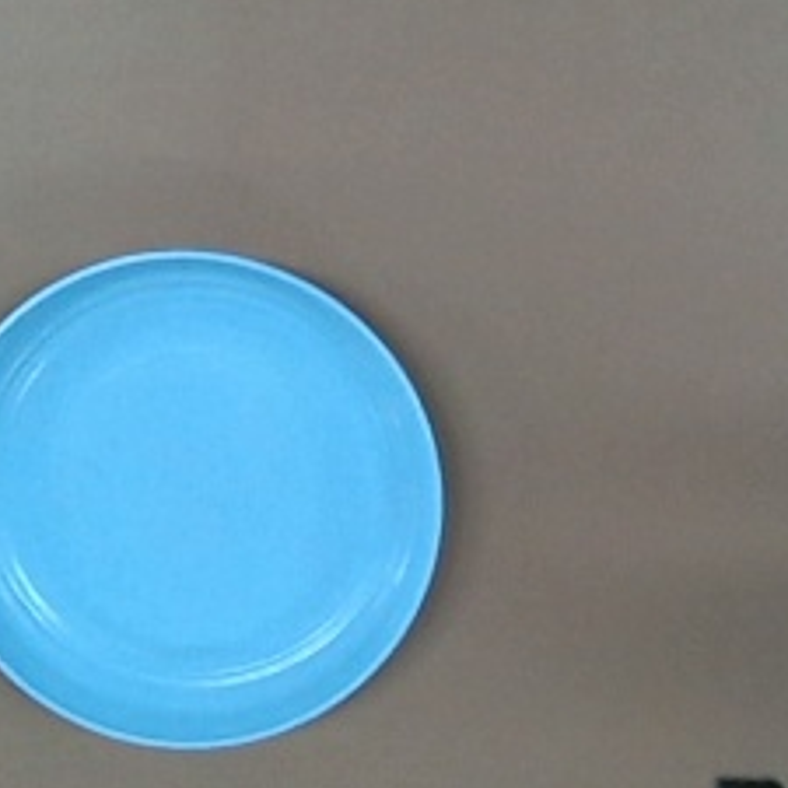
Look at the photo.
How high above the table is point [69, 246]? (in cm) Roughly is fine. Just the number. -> 0
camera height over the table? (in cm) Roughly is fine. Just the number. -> 54
